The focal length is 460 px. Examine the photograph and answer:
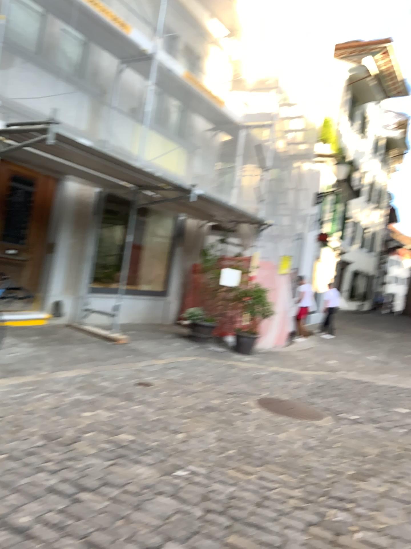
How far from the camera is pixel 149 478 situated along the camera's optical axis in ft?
9.07

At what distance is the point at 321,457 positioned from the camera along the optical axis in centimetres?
345

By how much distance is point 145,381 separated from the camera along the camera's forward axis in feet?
16.1

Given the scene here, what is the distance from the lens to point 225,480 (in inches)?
113

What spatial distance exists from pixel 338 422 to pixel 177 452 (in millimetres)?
1826

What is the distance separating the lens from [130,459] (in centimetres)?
299

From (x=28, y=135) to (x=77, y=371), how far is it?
2455mm

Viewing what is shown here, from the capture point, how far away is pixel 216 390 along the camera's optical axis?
16.3ft

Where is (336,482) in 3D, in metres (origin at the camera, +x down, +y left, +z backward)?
(1.42, -0.87, -3.04)

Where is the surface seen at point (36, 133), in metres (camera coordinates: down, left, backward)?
(-1.32, 1.64, -4.45)

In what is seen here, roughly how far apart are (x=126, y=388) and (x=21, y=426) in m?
1.39

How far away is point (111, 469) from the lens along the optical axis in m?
2.81

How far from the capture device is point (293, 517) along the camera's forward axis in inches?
100

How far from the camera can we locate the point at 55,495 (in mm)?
2441

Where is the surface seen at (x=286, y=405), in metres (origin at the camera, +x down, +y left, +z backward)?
(1.40, -0.84, -4.70)
